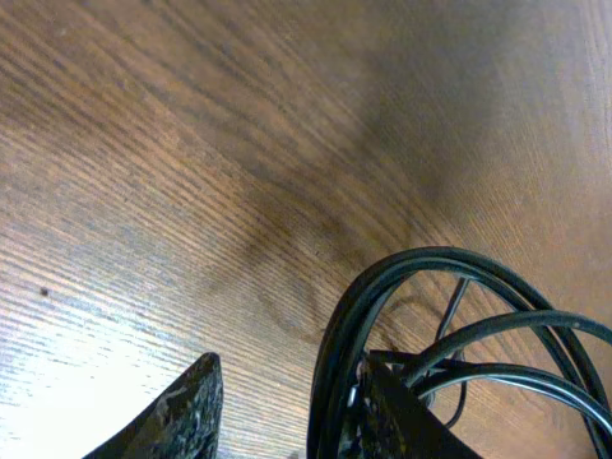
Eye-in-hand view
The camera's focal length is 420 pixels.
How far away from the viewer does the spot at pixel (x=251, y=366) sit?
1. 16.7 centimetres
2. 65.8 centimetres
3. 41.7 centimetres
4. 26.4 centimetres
1

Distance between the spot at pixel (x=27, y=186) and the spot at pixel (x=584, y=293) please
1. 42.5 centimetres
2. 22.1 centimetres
1

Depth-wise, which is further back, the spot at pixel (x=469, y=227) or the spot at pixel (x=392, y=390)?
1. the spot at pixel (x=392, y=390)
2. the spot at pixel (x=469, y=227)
2

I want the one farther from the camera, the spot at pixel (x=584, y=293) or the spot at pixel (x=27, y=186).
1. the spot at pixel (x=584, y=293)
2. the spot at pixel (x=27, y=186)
1

